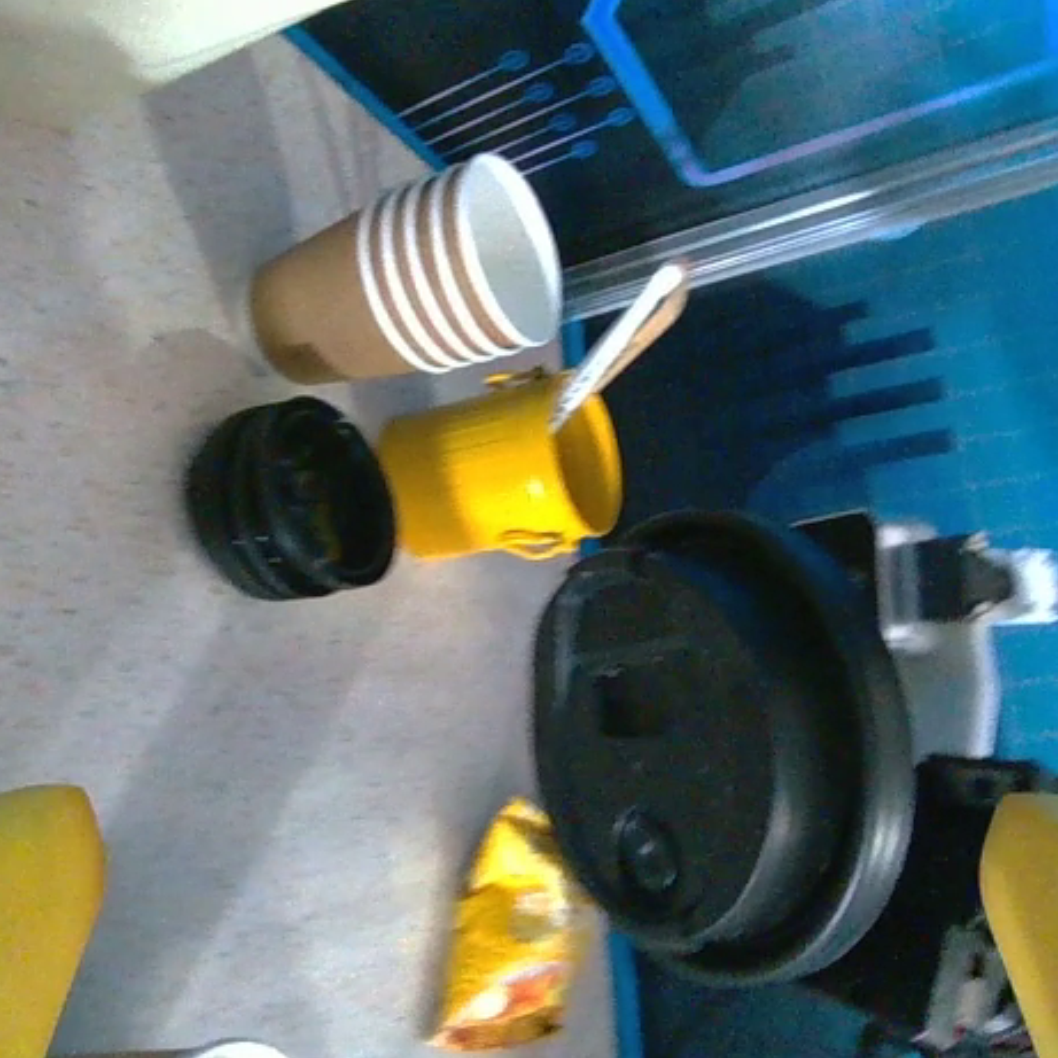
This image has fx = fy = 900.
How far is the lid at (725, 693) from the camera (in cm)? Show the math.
True span ≈ 8.4 cm
Edges: (725, 515), (725, 985)
Span in pixels = 985 - 515 = 470 px
Depth = focal length · true span / span in pixels = 900 · 8.4 / 470 = 16.1 cm
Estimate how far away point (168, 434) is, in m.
0.390
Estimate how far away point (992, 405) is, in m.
0.689
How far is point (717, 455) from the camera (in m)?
0.789
